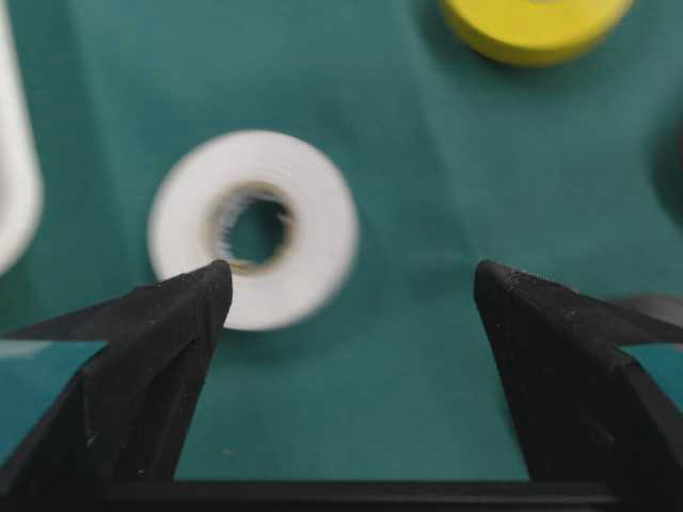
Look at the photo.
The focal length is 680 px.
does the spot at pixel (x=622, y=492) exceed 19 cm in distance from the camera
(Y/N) N
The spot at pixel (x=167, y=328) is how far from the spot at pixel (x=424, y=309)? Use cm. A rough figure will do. The distance is about 15 cm.
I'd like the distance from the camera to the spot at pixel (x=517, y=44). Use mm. Its depth is about 254 mm.
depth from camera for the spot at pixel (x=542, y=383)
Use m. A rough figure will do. Its depth is about 0.13 m.
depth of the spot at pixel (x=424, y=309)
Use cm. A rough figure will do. About 26 cm from the camera.
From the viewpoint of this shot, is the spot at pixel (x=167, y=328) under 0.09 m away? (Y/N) N
